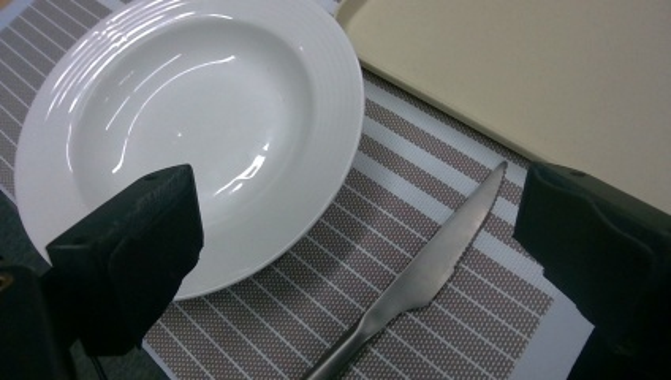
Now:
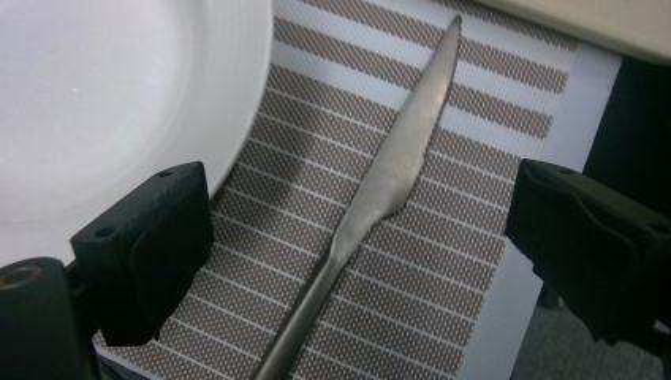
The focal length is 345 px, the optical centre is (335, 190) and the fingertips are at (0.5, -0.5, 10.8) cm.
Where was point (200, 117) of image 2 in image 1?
[288, 194]
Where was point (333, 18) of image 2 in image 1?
[404, 142]
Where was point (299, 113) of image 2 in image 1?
[361, 207]
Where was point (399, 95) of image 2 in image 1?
[444, 213]
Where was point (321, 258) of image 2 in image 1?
[349, 330]
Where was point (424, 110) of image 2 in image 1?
[462, 229]
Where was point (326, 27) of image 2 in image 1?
[398, 148]
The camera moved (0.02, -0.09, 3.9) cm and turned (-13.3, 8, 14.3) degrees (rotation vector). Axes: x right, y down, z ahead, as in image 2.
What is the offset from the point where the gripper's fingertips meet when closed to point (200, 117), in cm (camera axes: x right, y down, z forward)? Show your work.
Match in image 1: (288, 194)
Lens distortion: small
With the camera's turn undone = (288, 194) rotated by (13.3, -8, -14.3) degrees = (229, 131)
Parallax in x = 229 - 200 = 29 px
Pixels from centre = 229 - 335 = -106 px
Depth = (focal length * move right - pixels from centre * move ahead) / parallax = (345 * 0.02 - (-106) * 3.9) / 29 = (6.9 - (-413.4)) / 29 = 420.3 / 29 = 14.5 cm
Right of the camera = (x - centre x) * depth / focal length = (200 - 335) * 14.5 / 345 = -5.7 cm
Down from the camera = (y - centre y) * depth / focal length = (117 - 190) * 14.5 / 345 = -3.1 cm
From the fingertips = (right, down, depth) - fingertips = (-5.7, -3.1, 14.5) - (0.5, -0.5, 10.8) = (-6.2, -2.6, 3.7) cm
Would the fingertips close on that exact spot? no
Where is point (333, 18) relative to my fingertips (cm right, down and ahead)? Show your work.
Match in image 1: (404, 142)
Lens distortion: small
With the camera's turn undone = (404, 142) rotated by (13.3, -8, -14.3) degrees = (333, 48)
Parallax in y = 48 - 18 = 30 px
Pixels from centre = 48 - 190 = -142 px
Depth = (focal length * move down - pixels from centre * move ahead) / parallax = (345 * (-0.09) - (-142) * 3.9) / 30 = (-31.05 - (-553.8)) / 30 = 522.75 / 30 = 17.4 cm
Right of the camera = (x - centre x) * depth / focal length = (333 - 335) * 17.4 / 345 = -0.1 cm
Down from the camera = (y - centre y) * depth / focal length = (18 - 190) * 17.4 / 345 = -8.7 cm
From the fingertips = (right, down, depth) - fingertips = (-0.1, -8.7, 17.4) - (0.5, -0.5, 10.8) = (-0.6, -8.2, 6.6) cm
Would the fingertips close on that exact spot? no
